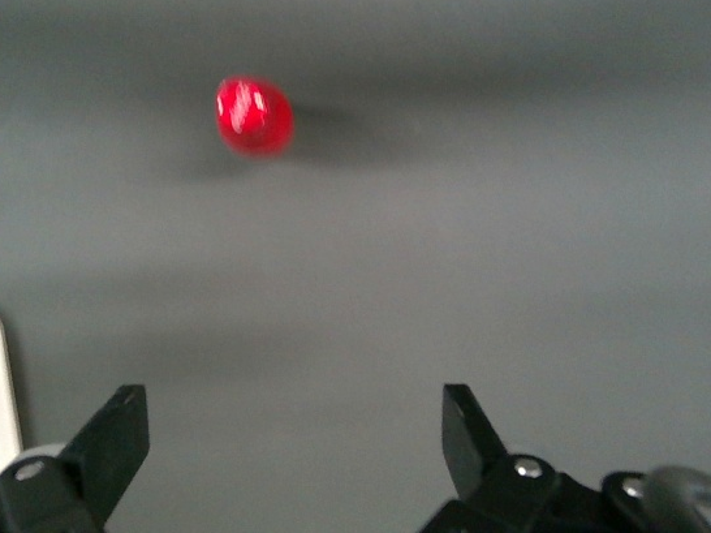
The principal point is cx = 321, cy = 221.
Determine where the coke bottle lies with respect to the gripper's fingertips, reporting x, y, z in cm with camera axes x right, y down, z forward.
Answer: (-2.6, -11.1, 11.8)
